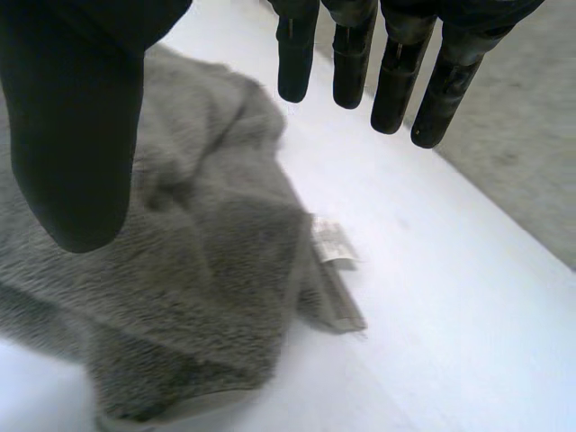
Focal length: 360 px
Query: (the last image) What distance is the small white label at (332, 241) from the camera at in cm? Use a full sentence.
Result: The camera's distance to the small white label at (332, 241) comes out to 33.3 cm.
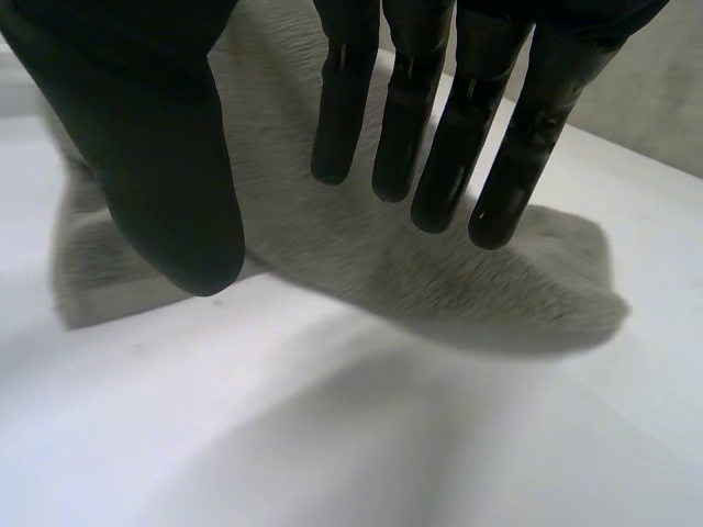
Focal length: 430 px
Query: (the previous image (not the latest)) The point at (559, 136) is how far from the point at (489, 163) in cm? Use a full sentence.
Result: In the real scene, the point at (489, 163) and the point at (559, 136) are separated by 10.8 cm, point to point.
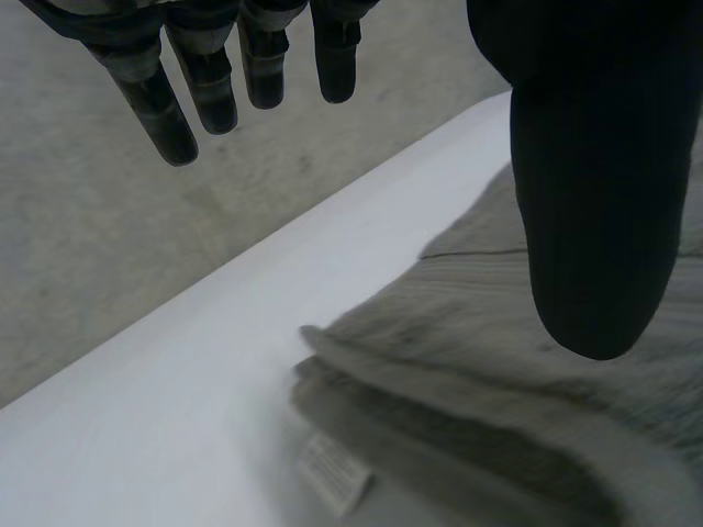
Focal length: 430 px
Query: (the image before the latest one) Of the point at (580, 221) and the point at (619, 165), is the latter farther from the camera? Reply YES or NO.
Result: YES
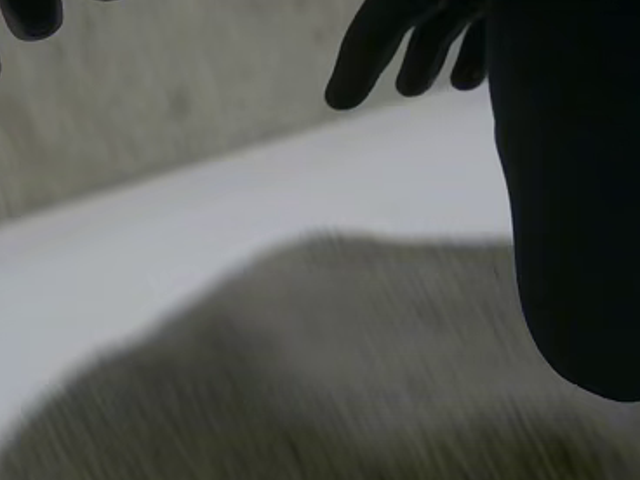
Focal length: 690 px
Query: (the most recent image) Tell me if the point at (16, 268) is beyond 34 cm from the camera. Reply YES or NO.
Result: YES
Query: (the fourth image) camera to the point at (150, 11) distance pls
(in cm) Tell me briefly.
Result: The point at (150, 11) sits 69.2 cm from the camera.
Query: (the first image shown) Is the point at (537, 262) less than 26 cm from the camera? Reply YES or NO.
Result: NO
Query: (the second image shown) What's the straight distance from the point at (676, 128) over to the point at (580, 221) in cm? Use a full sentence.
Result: The direct distance between the point at (676, 128) and the point at (580, 221) works out to 34.0 cm.
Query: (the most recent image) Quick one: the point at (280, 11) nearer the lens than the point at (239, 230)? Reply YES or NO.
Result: NO
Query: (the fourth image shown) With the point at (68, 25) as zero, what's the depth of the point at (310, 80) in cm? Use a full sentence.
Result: The camera's distance to the point at (310, 80) is greater than its distance to the point at (68, 25) by 17.8 cm.
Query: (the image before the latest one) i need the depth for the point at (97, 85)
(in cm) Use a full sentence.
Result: The camera is separated from the point at (97, 85) by 56.4 cm.
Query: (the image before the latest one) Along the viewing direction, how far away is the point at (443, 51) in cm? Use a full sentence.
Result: From the lens, the point at (443, 51) is about 84.3 cm away.
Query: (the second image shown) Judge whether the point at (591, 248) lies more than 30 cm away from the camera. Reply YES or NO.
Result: YES
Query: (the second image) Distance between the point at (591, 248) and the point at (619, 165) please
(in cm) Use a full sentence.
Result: The estimated distance from the point at (619, 165) to the point at (591, 248) is 27.6 cm.
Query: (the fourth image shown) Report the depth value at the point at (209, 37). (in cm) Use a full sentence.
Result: In camera coordinates, the point at (209, 37) has a depth of 73.7 cm.
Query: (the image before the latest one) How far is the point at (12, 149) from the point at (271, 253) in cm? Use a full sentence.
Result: In the real scene, the point at (12, 149) and the point at (271, 253) are separated by 34.0 cm, point to point.
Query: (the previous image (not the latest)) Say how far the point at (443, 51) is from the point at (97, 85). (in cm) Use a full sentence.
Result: The Euclidean distance from the point at (443, 51) to the point at (97, 85) measures 61.5 cm.
